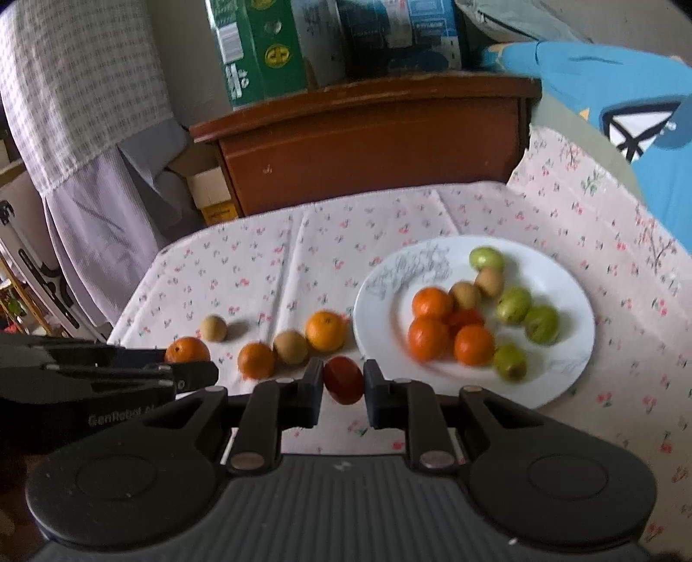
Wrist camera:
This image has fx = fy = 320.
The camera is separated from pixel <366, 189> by 0.45 m.
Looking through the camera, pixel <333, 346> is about 0.25 m away.
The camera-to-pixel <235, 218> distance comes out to 0.64 m.
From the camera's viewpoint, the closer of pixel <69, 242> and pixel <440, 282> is pixel <440, 282>.
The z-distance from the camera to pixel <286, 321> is 0.30 m.
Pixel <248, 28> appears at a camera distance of 0.29 m.
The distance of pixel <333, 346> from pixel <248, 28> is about 0.39 m.
